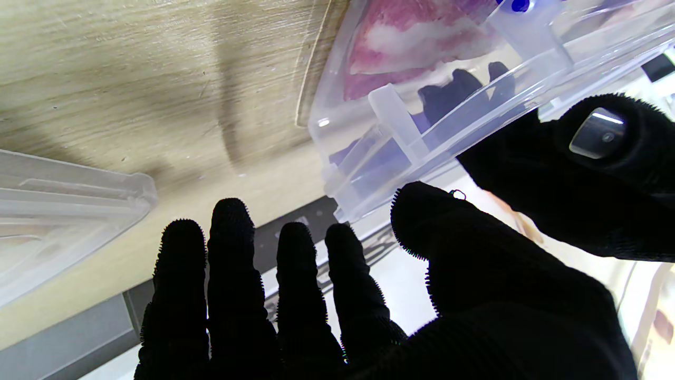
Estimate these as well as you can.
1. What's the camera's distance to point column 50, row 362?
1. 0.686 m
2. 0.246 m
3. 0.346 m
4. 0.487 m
3
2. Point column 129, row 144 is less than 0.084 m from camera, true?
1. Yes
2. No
2
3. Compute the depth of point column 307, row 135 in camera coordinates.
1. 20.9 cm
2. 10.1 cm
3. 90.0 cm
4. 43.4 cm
1
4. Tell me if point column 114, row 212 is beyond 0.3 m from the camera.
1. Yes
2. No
2
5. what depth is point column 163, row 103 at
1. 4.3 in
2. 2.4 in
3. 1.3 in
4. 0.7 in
1
